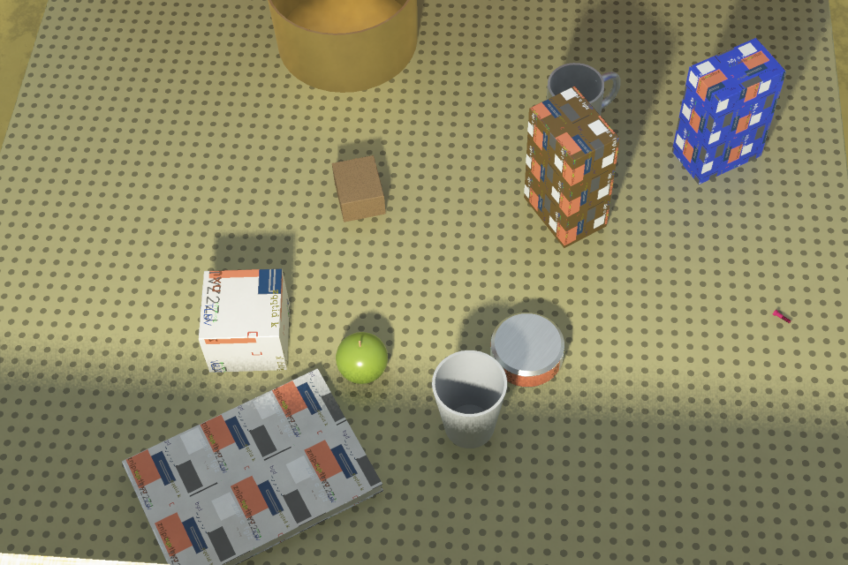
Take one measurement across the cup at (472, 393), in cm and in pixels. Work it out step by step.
Actual size ≈ 11.0 cm
Opposite edges: (459, 351), (487, 441)
Apparent size = √((487 − 459)² + (441 − 351)²) = 94 px
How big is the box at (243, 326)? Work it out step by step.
Actual size ≈ 11.8 cm
Opposite edges: (242, 270), (245, 371)
Apparent size = √((245 − 242)² + (371 − 270)²) = 101 px
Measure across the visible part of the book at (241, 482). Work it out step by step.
Actual size ≈ 24.3 cm
Opposite edges: (151, 526), (352, 430)
Apparent size = √((352 − 151)² + (526 − 430)²) = 223 px
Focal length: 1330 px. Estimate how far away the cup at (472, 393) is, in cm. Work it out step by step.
Distance = focal length × actual size ÷ apparent size = 1330 × 11.0 ÷ 94 = 155.6 cm
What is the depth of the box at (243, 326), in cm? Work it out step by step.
Distance = focal length × actual size ÷ apparent size = 1330 × 11.8 ÷ 101 = 155.4 cm
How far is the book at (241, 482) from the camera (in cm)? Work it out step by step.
Distance = focal length × actual size ÷ apparent size = 1330 × 24.3 ÷ 223 = 144.9 cm
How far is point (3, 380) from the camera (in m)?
1.571
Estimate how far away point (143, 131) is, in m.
1.766
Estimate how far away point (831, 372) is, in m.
1.545
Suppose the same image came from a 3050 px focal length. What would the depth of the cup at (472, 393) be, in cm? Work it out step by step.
Distance = focal length × actual size ÷ apparent size = 3050 × 11.0 ÷ 94 = 356.9 cm
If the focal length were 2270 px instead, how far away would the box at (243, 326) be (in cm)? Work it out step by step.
Distance = focal length × actual size ÷ apparent size = 2270 × 11.8 ÷ 101 = 265.2 cm
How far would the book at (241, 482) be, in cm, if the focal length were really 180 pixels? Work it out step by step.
Distance = focal length × actual size ÷ apparent size = 180 × 24.3 ÷ 223 = 19.6 cm
